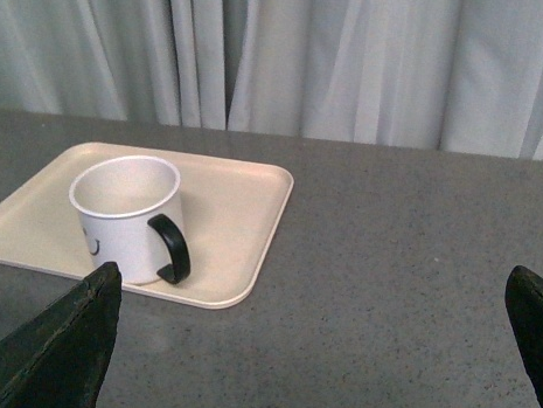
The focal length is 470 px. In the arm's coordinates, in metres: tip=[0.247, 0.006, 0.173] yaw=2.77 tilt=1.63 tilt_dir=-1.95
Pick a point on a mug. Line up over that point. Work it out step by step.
Mug: pixel (126, 198)
Going straight down, the gripper lands: below the image
Gap right in the image ≈ -0.157 m
Gap up in the image ≈ 0.314 m
Image right, in the arm's axes = (cos(yaw), sin(yaw)) = (cos(2.77), sin(2.77)) = (-0.932, 0.363)
Image up, in the arm's axes = (-sin(yaw), cos(yaw)) = (-0.363, -0.932)
Move = gap right × image right + gap up × image up = -0.157 × (-0.932, 0.363) + 0.314 × (-0.363, -0.932) = (0.032, -0.350) m
Target = tip + move = (0.247, 0.006) + (0.032, -0.350) = (0.279, -0.344) m
Distance to move = √(0.032² + (-0.350)²) = 0.351 m
Lined up before the move (within 0.02 m)? 0.351 ≥ 0.02, so no
